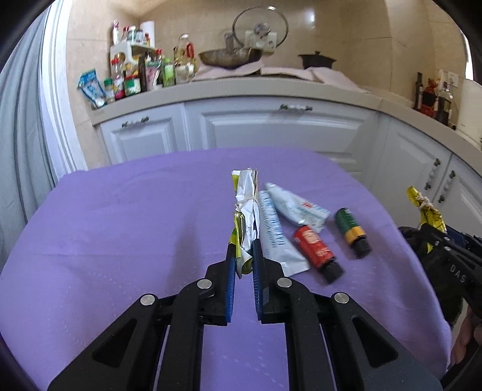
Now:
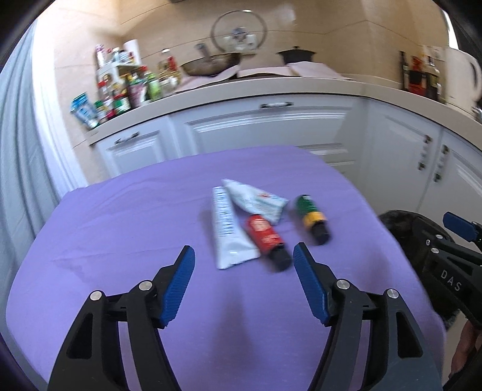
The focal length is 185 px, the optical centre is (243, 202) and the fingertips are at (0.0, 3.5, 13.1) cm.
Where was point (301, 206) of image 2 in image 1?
[342, 220]
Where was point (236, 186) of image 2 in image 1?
[280, 191]
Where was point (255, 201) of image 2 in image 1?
[297, 210]
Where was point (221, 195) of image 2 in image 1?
[267, 200]
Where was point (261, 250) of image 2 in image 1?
[312, 263]
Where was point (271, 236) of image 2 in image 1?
[324, 249]
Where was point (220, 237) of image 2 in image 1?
[273, 248]
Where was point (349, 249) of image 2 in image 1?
[383, 263]
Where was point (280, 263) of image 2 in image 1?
[331, 276]
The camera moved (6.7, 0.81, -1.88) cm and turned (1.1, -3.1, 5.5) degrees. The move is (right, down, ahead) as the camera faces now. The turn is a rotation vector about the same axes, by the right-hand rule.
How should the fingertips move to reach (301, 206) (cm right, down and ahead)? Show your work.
Match in image 1: (342, 220)
Lens distortion: too large to triangulate
Depth: about 21.9 cm
Right of the camera: about 7.0 cm
Down from the camera: about 0.6 cm
From the fingertips = (right, down, depth) - fingertips = (7.0, 0.6, 21.9) - (0.0, 3.5, 13.1) = (7.0, -2.9, 8.8) cm
Between the fingers? no
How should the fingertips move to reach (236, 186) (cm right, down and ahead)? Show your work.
Match in image 1: (280, 191)
Lens distortion: small
With the camera's turn undone = (280, 191) rotated by (-1.1, 3.1, -5.5) degrees = (289, 190)
Parallax in x = 289 - 236 = 53 px
Pixels from centre = 289 - 243 = 46 px
Depth = (focal length * move right - pixels from centre * move ahead) / parallax = (185 * 6.7 - 46 * (-1.88)) / 53 = (1239.5 - (-86.48)) / 53 = 1325.98 / 53 = 25.0 cm
Right of the camera = (x - centre x) * depth / focal length = (236 - 243) * 25.0 / 185 = -0.9 cm
Down from the camera = (y - centre y) * depth / focal length = (186 - 202) * 25.0 / 185 = -2.2 cm
From the fingertips = (right, down, depth) - fingertips = (-0.9, -2.2, 25.0) - (0.0, 3.5, 13.1) = (-0.9, -5.7, 11.9) cm
Between the fingers? no
